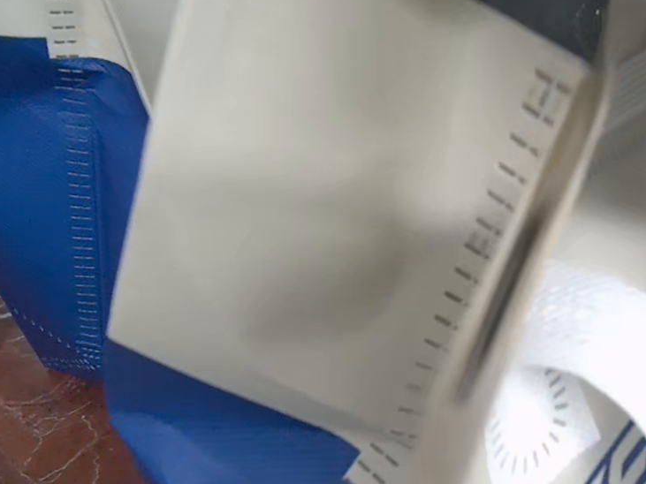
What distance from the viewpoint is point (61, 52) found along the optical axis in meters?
0.221

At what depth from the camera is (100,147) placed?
238 millimetres

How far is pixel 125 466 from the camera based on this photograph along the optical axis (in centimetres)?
31.0

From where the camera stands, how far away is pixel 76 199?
0.252 meters

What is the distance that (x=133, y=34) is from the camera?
6.96 inches

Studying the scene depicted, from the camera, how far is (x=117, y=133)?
0.231 metres

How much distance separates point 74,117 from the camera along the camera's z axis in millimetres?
236
